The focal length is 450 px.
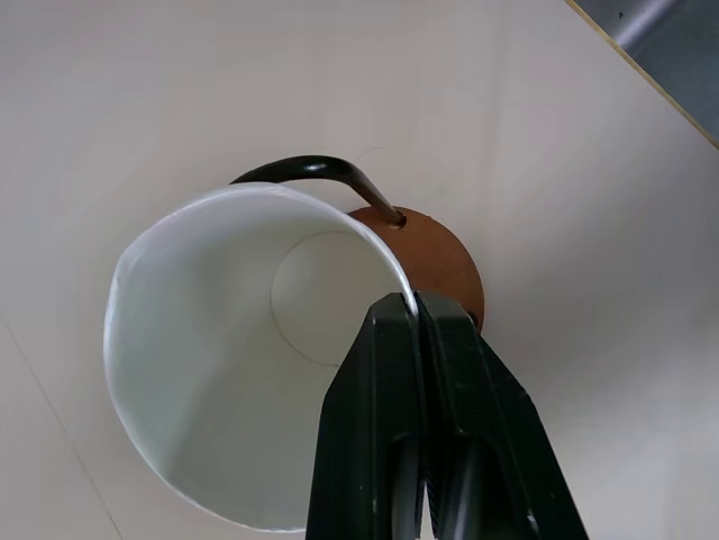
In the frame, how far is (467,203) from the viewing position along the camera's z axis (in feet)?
0.75

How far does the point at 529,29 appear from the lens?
0.729 ft

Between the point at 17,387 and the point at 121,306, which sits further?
the point at 17,387

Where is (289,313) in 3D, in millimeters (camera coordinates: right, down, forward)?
(-27, 16, 169)

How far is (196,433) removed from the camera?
0.332ft

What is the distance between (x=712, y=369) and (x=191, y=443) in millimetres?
236

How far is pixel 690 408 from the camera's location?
21.3 cm

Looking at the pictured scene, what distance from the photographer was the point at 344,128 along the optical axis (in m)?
0.24

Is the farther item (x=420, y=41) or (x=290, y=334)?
(x=420, y=41)

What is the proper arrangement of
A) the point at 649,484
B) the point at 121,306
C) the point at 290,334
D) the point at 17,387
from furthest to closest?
the point at 17,387, the point at 649,484, the point at 290,334, the point at 121,306

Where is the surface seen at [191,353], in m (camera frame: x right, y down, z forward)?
(-0.043, 0.021, 0.112)

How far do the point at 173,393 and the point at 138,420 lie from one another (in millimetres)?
11

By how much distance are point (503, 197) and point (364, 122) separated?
8.4cm

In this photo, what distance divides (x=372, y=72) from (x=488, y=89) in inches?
2.44

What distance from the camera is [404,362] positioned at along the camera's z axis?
6.8cm

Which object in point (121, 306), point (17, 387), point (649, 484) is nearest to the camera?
point (121, 306)

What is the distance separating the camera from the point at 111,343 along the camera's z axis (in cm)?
9.2

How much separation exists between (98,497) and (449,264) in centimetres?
26.9

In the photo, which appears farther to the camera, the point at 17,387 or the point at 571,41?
the point at 17,387

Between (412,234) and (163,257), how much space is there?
5.36 inches

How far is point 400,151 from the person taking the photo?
0.774ft

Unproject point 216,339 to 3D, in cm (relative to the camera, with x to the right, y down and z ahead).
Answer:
(-4.1, 1.9, 12.5)

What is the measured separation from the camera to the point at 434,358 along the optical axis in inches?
2.69
